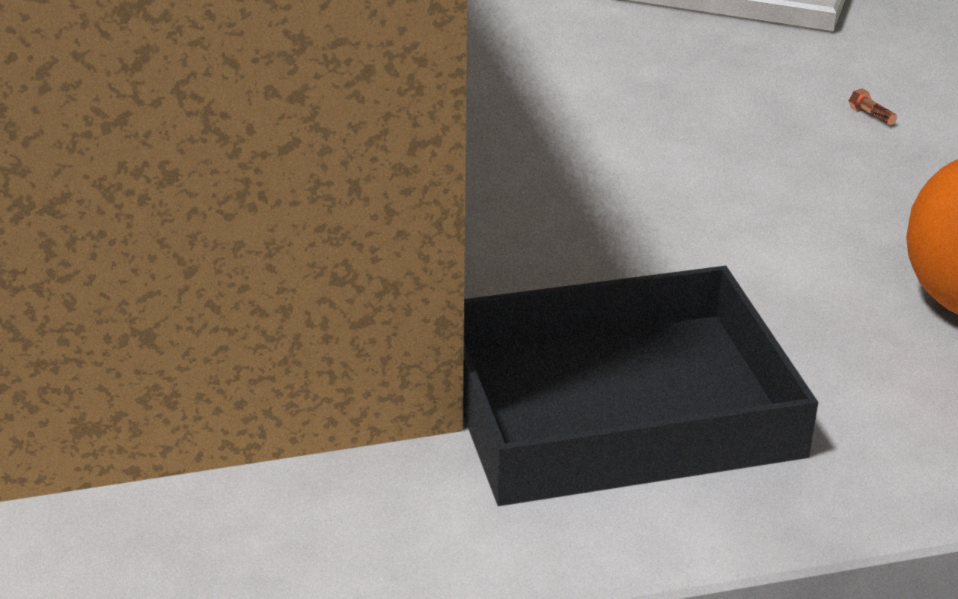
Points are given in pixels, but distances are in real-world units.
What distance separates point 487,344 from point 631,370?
0.178 ft

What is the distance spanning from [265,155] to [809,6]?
0.435m

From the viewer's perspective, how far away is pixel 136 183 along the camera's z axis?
47.7 cm

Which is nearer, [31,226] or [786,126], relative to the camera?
[31,226]

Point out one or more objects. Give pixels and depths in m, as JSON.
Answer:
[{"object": "tray", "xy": [627, 379], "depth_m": 0.584}]

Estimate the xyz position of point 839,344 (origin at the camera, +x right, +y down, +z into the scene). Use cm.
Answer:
(13.7, 1.7, 60.9)

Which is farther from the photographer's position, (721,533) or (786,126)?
(786,126)

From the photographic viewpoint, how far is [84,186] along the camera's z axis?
0.473m

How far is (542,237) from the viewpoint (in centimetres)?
66.8

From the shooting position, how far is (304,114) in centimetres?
47.9

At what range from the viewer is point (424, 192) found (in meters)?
0.505

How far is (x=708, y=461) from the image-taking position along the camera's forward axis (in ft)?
1.782

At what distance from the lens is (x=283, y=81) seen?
1.545ft

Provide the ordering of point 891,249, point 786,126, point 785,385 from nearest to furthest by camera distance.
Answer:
point 785,385, point 891,249, point 786,126

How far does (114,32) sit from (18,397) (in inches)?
5.07

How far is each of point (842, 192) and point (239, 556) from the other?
32.9 centimetres

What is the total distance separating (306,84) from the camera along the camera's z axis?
473 mm

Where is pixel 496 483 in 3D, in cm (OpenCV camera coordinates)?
(0.6, 6.0, 52.8)
